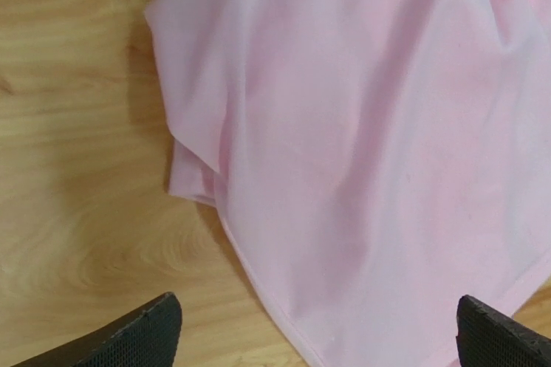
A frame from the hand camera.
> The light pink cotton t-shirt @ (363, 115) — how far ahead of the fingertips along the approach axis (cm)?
That'd be 16.5 cm.
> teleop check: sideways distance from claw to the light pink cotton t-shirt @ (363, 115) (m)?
I'd say 0.026 m to the right.
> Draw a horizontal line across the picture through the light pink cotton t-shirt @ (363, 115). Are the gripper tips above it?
No.
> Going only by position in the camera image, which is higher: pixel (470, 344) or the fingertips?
In the camera image, the fingertips appear higher than pixel (470, 344).
